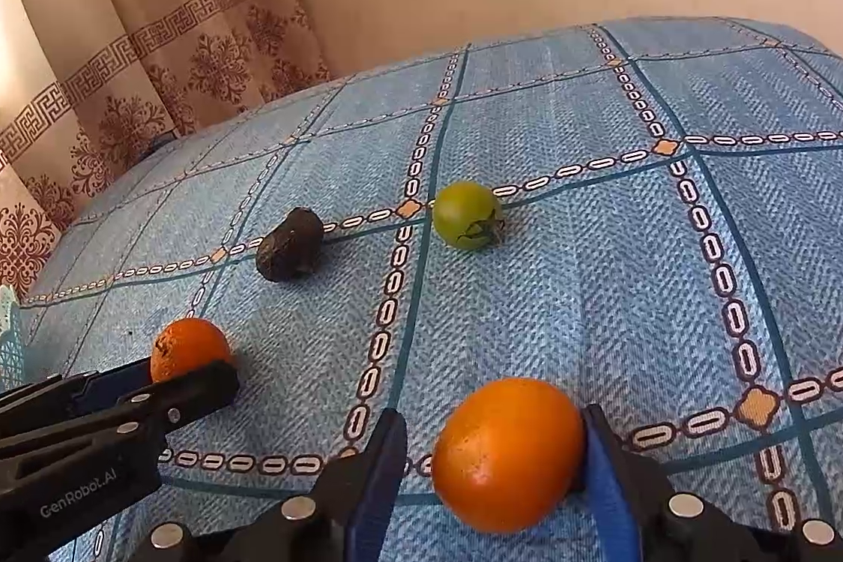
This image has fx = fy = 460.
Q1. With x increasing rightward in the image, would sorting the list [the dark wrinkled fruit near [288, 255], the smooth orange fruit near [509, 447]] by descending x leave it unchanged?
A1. no

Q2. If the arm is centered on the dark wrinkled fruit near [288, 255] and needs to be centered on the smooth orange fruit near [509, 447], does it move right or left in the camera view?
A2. right

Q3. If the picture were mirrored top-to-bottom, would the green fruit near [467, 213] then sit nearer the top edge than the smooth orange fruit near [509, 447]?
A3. no

